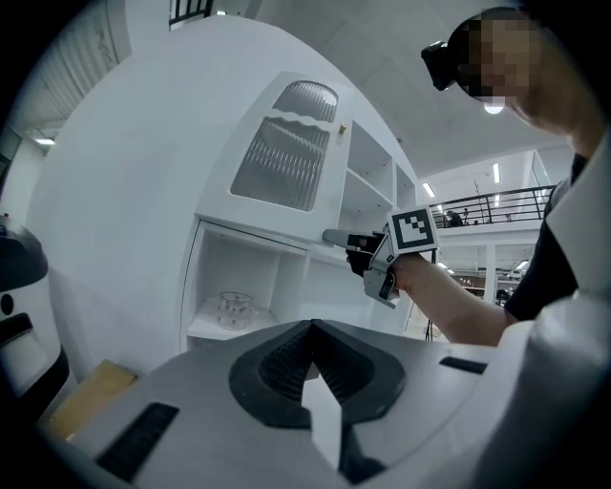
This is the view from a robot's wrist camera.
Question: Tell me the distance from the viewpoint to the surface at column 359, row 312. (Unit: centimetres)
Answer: 80.6 cm

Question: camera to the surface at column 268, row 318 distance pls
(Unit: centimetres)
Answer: 43.6 cm

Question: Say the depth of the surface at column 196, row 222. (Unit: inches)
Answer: 10.1 in

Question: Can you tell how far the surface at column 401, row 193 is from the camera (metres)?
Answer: 0.843 m

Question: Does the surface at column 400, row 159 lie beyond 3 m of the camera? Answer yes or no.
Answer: no

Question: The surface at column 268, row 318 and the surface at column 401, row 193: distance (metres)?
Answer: 1.048 m

